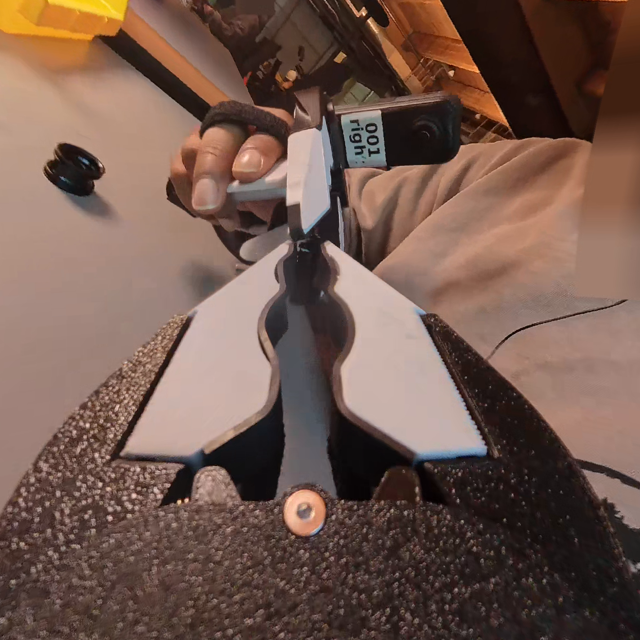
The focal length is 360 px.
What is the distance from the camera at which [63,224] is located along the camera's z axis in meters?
0.213

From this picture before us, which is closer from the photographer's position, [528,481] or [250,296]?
[528,481]

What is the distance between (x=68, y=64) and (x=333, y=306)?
0.459 m

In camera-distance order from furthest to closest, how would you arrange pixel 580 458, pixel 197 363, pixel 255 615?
pixel 580 458, pixel 197 363, pixel 255 615

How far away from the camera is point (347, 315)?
3.96 inches

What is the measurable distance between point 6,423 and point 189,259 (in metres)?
0.181

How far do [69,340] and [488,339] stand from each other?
0.830 feet

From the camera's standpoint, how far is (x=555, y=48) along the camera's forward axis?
140.71 inches

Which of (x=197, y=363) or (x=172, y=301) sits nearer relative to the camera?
(x=197, y=363)

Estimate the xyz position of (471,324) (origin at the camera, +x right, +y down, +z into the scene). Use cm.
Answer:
(11.3, 0.2, 27.3)

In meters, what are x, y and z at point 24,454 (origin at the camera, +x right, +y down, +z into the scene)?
(-0.105, 0.046, 0.133)

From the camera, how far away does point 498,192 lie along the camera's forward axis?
1.070ft

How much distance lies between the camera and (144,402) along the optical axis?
74 mm

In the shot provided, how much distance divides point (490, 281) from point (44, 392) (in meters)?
0.284

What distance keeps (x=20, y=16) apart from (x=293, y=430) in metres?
0.427

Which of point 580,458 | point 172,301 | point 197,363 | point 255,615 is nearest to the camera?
point 255,615

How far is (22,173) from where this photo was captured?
0.214 m

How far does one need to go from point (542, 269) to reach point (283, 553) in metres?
0.273

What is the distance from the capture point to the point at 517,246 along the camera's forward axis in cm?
28.2

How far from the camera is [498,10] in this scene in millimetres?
3332

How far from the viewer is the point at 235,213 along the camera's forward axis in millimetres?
231

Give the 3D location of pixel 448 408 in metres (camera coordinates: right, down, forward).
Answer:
(0.026, 0.017, 0.075)
